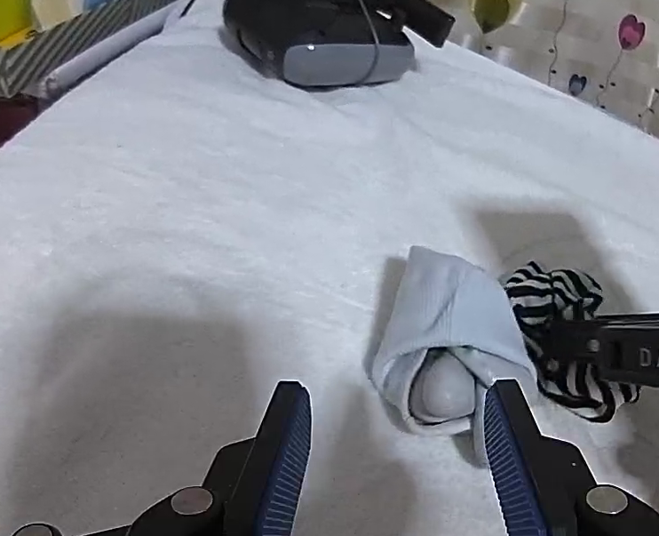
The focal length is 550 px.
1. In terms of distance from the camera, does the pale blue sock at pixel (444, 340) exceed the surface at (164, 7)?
No.
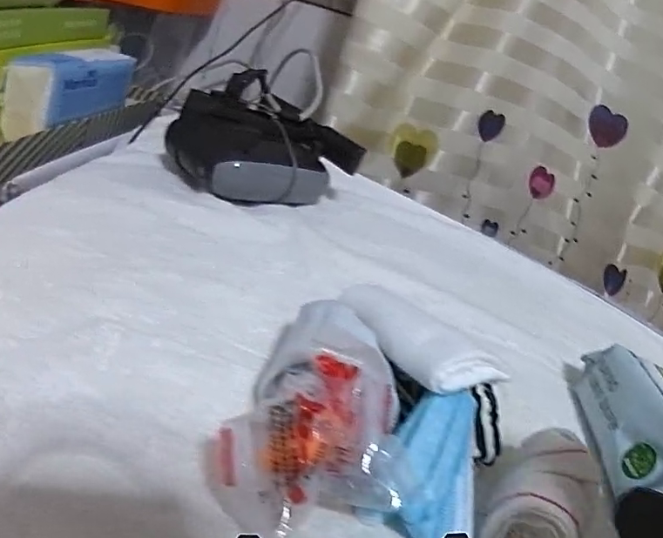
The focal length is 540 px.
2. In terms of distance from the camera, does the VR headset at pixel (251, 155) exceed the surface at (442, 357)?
Yes.
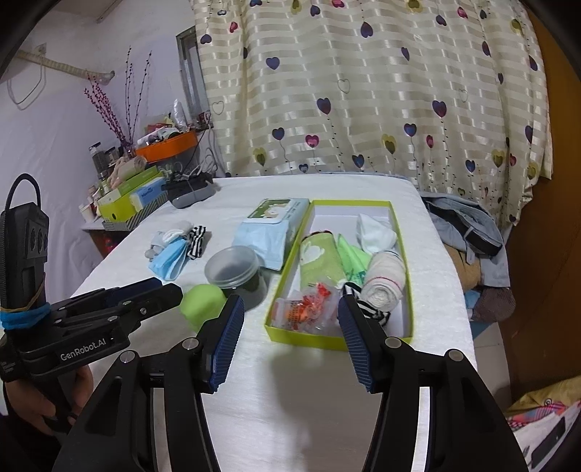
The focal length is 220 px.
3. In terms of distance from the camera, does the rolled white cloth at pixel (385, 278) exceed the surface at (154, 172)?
No.
